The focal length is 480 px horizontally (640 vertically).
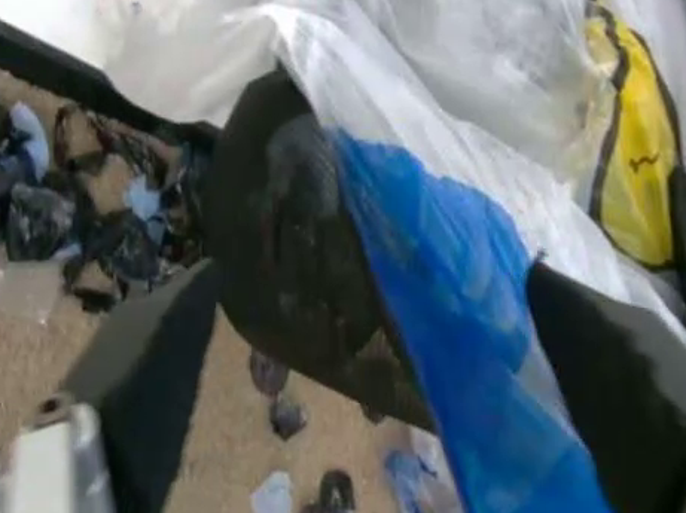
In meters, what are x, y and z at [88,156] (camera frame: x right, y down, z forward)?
(-0.276, -0.081, 0.520)

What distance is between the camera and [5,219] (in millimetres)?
443

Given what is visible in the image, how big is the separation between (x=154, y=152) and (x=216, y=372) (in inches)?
8.22

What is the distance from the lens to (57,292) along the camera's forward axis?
46.8cm

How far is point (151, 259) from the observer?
52.7cm

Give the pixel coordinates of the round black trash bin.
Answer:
(290,255)

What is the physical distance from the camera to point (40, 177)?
475 mm

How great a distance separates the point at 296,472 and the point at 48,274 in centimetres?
33.0

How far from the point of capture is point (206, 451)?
0.531 m

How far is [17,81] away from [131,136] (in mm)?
116

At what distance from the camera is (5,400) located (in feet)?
1.376

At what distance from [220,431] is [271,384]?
85mm

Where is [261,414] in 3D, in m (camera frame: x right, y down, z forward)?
(-0.100, 0.147, 0.590)

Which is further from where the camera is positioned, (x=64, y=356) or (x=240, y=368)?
(x=240, y=368)

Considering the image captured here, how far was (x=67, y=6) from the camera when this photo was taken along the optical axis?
1.440 feet

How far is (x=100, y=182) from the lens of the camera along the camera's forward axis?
0.525m
